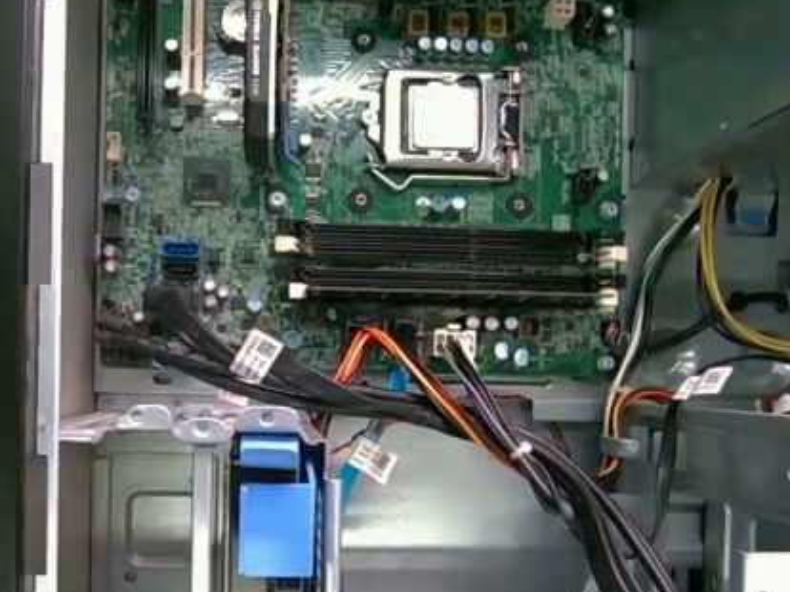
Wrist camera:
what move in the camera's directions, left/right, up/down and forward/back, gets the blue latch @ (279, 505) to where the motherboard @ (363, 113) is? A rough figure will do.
right by 4 cm / up by 16 cm / forward by 14 cm
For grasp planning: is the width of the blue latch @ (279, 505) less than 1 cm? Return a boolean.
false
